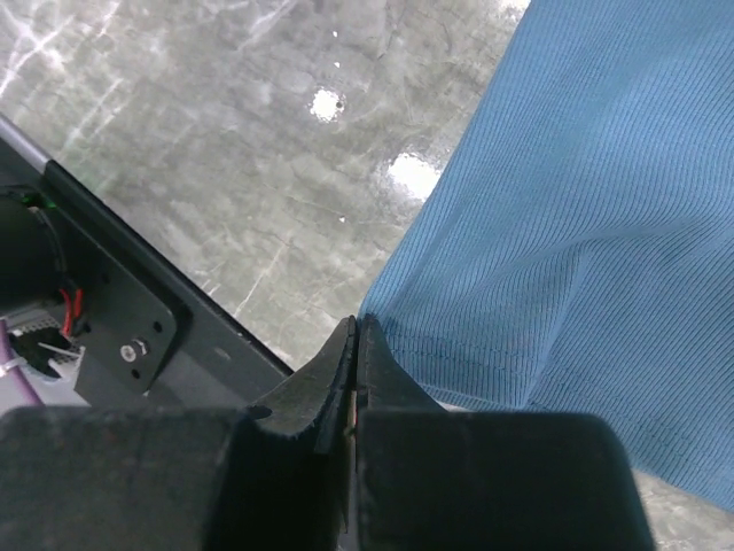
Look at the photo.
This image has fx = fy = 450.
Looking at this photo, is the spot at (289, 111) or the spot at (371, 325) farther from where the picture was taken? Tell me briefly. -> I think the spot at (289, 111).
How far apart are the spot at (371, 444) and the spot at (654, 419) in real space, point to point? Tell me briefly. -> Around 16.9 centimetres, point to point.
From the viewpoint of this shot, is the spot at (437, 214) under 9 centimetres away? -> No
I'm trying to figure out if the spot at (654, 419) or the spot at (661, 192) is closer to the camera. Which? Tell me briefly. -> The nearer one is the spot at (661, 192).
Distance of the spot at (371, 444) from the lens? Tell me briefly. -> I'd estimate 3.2 centimetres.
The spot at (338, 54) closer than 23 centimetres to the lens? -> Yes
